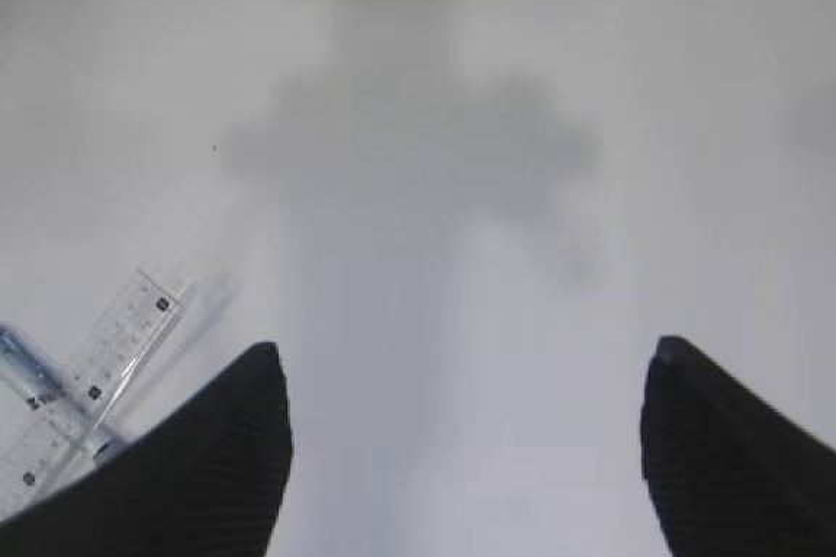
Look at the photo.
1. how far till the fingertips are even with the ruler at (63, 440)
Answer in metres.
0.147 metres
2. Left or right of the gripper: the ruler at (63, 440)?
left
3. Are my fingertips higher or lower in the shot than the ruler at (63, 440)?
higher
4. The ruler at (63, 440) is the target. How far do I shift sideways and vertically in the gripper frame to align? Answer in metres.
left 0.170 metres; down 0.146 metres
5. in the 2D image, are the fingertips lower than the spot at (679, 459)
no
